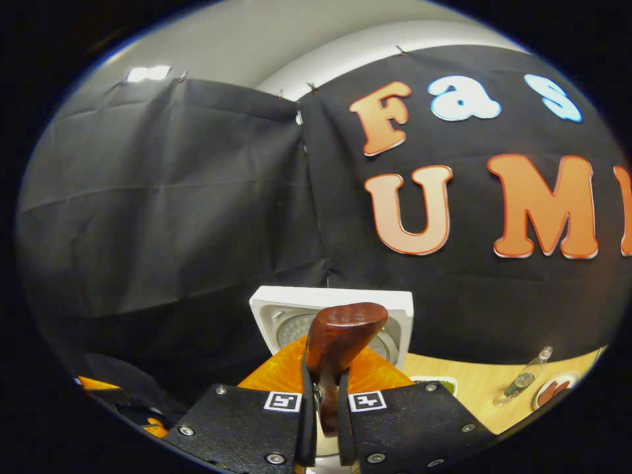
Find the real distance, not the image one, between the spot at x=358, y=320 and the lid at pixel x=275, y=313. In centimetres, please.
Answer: I'd say 23.5 cm.
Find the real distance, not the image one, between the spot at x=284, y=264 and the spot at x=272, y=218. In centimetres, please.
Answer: I'd say 22.4 cm.
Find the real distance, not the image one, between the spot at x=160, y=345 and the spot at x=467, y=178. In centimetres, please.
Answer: I'd say 127.4 cm.
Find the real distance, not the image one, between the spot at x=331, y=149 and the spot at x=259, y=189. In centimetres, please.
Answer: I'd say 38.9 cm.
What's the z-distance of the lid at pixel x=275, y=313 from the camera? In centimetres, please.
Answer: The depth is 28.2 cm.
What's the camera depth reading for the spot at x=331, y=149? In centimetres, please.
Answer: That's 89.5 cm.
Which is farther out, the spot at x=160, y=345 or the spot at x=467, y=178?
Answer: It's the spot at x=160, y=345.
